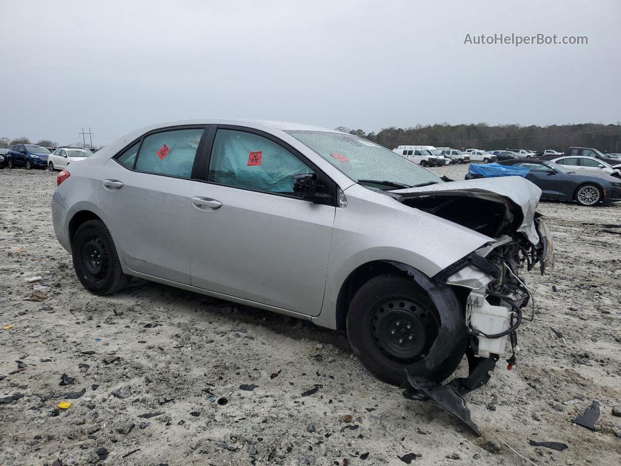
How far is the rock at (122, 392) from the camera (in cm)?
297.3
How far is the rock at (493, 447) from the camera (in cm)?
254.9
